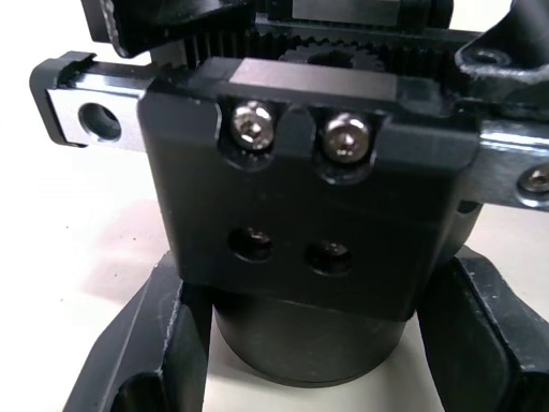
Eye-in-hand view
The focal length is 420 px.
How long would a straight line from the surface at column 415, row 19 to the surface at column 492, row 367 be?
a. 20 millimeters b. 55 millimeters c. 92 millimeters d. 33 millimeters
b.

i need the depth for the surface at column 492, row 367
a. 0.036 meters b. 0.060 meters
b.

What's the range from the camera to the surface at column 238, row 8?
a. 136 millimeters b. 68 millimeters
b.

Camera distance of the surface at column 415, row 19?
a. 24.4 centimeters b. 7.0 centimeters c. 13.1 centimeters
b.

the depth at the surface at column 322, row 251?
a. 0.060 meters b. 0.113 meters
a.

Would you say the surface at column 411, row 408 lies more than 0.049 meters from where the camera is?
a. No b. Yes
b.

